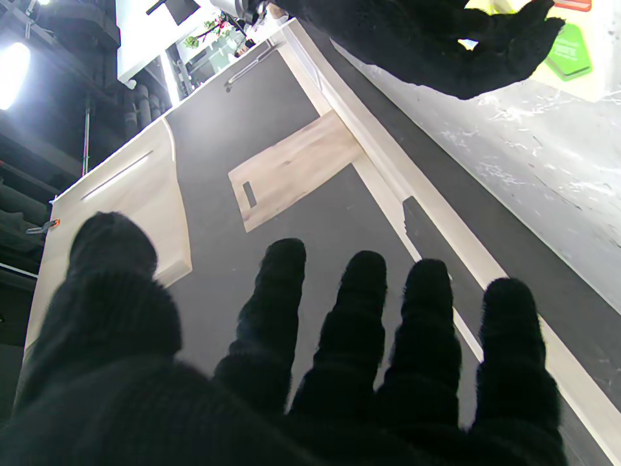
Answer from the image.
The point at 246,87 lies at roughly 100 centimetres from the camera.
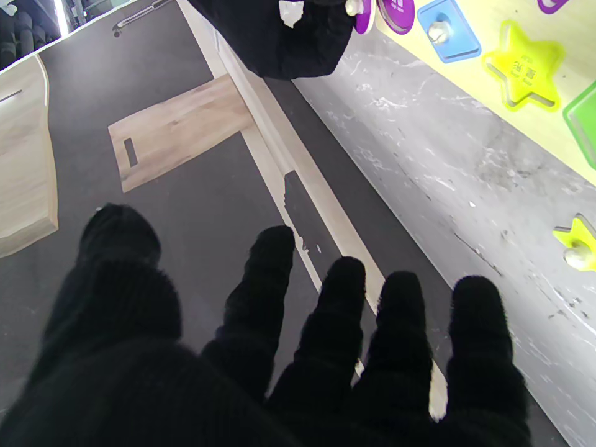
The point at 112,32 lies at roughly 88 centimetres from the camera.
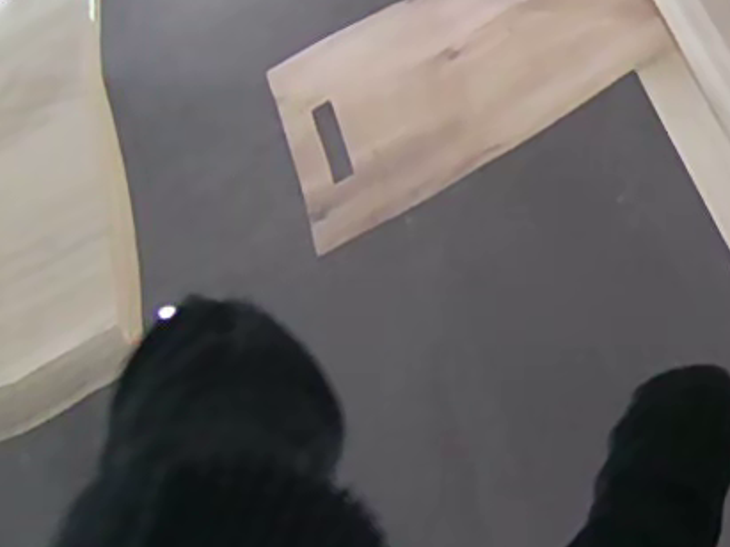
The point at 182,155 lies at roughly 86 centimetres from the camera.
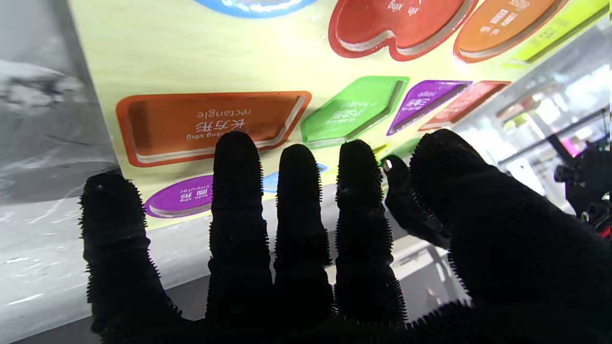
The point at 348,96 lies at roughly 11 centimetres from the camera.
